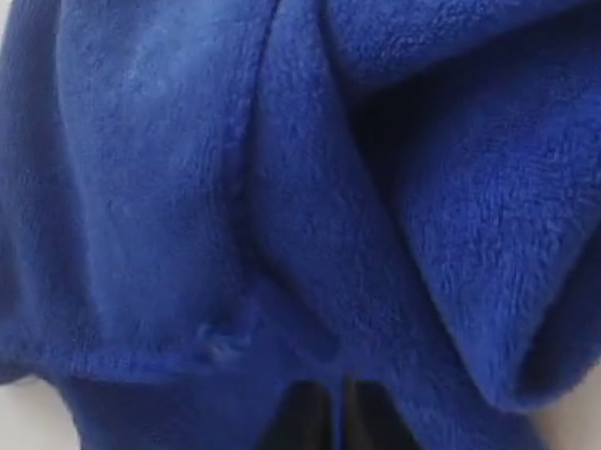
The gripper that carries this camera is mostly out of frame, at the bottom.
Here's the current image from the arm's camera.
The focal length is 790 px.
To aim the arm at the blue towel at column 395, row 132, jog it 1.3cm to the right and 3.4cm up.
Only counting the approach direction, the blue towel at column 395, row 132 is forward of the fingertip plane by 5.6cm.
